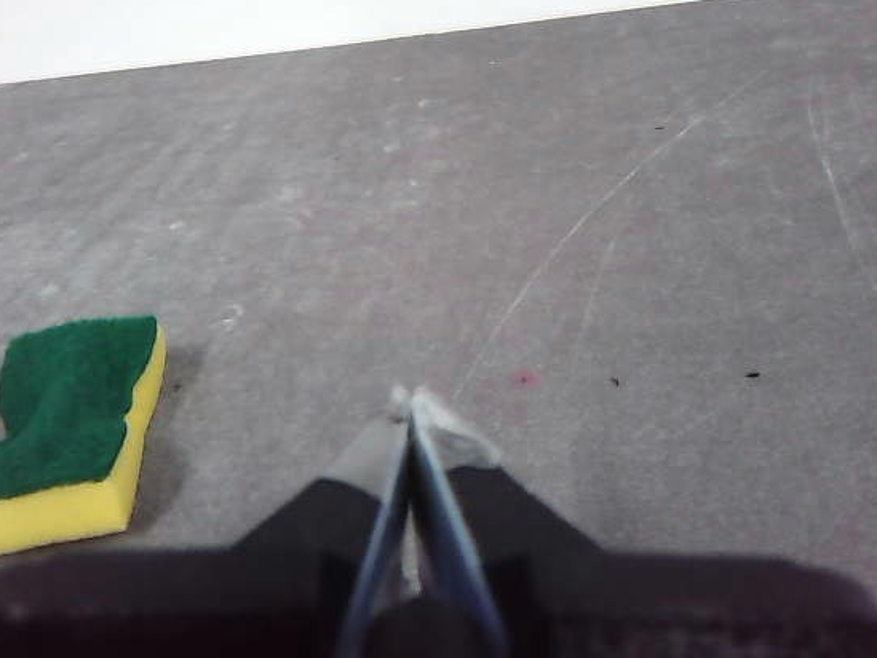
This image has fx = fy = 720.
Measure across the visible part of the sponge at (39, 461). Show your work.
True span ≈ 10.0 cm
Opposite edges: (18, 552), (72, 322)
Span in pixels = √((72 − 18)² + (552 − 322)²) = 236 px
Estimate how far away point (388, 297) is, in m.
0.371
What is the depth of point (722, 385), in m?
0.287
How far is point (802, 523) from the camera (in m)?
0.234
